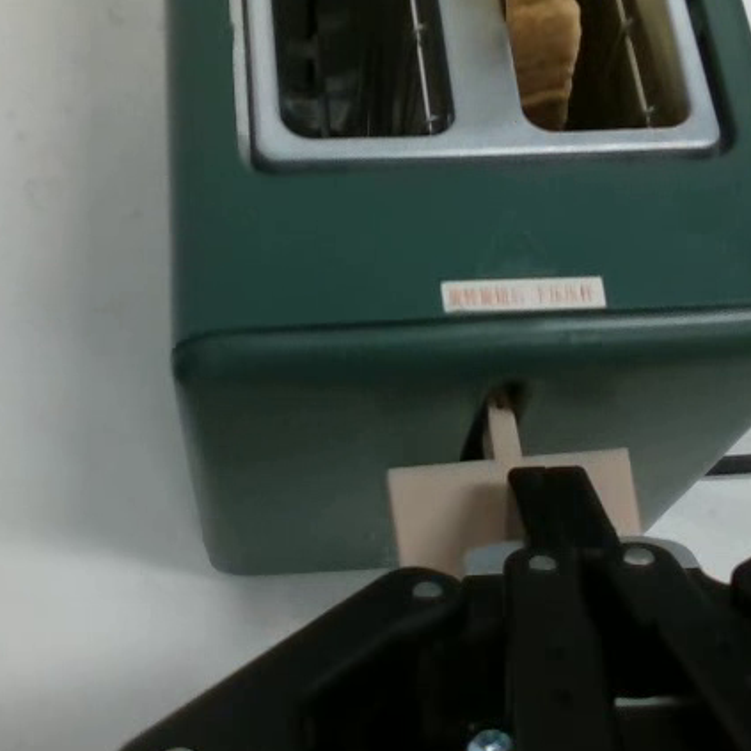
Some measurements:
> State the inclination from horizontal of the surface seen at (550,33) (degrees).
79
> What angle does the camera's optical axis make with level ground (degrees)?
64
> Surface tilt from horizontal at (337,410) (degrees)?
90
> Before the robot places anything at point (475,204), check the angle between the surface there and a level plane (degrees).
1
